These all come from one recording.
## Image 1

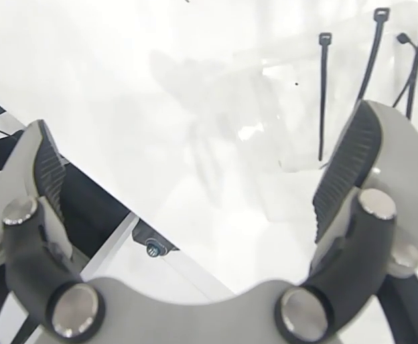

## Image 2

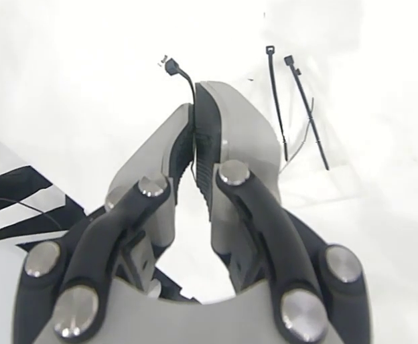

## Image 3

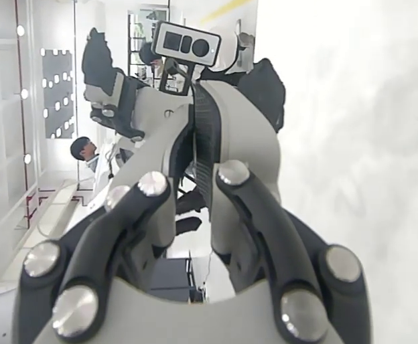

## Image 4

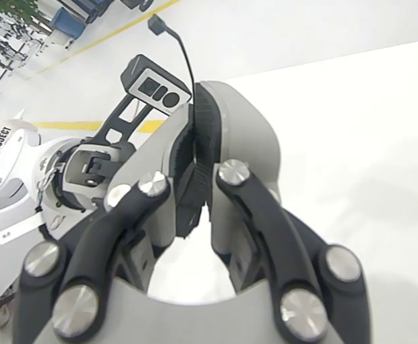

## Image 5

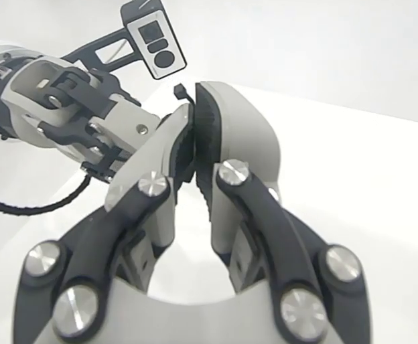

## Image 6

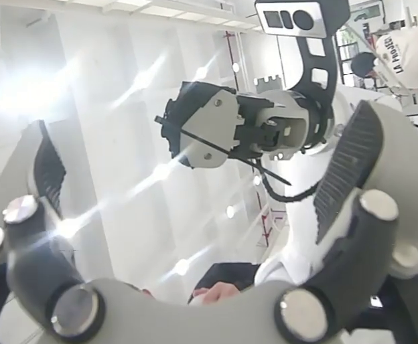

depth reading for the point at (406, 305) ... 3.1 inches
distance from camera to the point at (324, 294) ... 2.7 inches
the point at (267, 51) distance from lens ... 293.0 inches
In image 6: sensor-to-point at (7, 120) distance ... 169.6 inches
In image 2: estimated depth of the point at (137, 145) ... 11.1 inches
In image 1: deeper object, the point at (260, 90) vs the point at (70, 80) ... the point at (70, 80)
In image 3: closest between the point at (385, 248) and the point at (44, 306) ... the point at (44, 306)
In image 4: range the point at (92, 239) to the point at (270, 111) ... 18.5 inches
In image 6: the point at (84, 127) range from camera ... 189.8 inches
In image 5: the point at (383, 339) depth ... 12.1 inches
